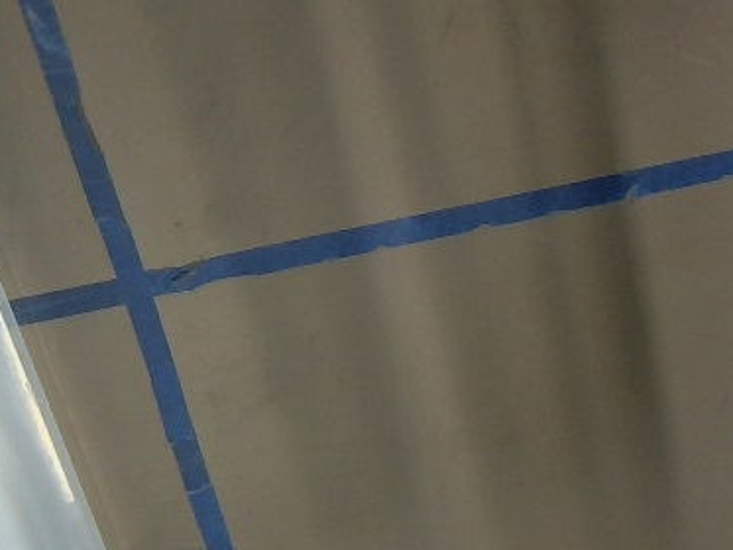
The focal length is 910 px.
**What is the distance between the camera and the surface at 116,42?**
about 29.1 cm

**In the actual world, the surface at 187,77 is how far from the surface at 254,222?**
about 5.3 cm

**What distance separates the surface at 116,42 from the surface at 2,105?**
about 4.3 cm

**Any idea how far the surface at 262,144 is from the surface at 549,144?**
about 9.6 cm

